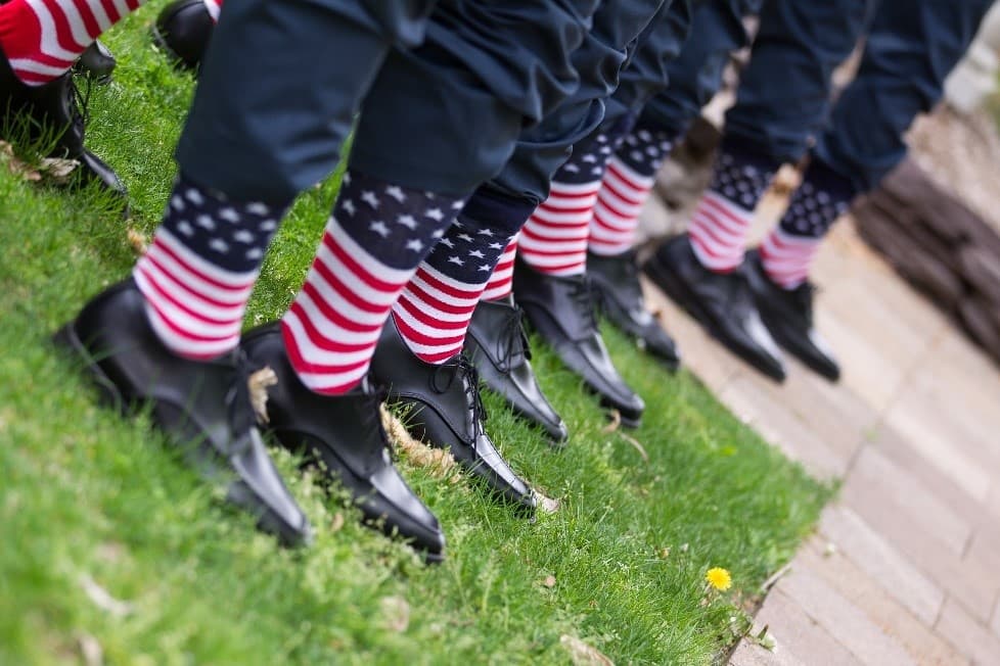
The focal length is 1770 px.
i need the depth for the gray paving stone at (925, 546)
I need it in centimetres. 264.3
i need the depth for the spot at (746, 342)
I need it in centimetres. 287.2
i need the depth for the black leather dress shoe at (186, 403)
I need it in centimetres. 142.5
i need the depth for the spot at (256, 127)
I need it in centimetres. 133.8
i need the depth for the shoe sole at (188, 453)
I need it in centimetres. 141.4
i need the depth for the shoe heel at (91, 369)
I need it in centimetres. 142.6
